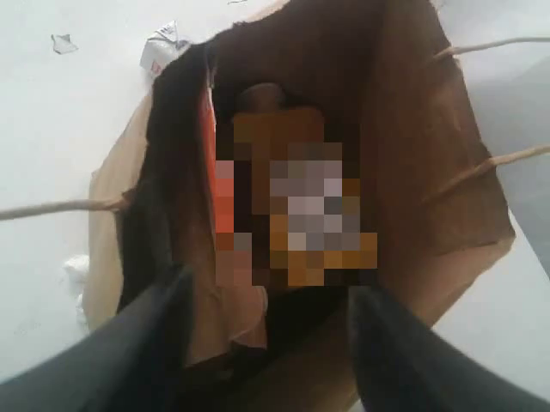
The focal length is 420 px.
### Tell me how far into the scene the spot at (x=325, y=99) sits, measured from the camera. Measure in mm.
Estimated at 363 millimeters.

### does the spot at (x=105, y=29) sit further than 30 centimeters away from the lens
yes

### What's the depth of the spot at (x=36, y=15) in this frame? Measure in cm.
The camera is 42.8 centimeters from the spot at (x=36, y=15).

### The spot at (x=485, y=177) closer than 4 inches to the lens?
no

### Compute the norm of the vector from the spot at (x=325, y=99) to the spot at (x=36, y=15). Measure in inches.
12.0 inches

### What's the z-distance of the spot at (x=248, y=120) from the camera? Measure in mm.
I'd say 331 millimeters.

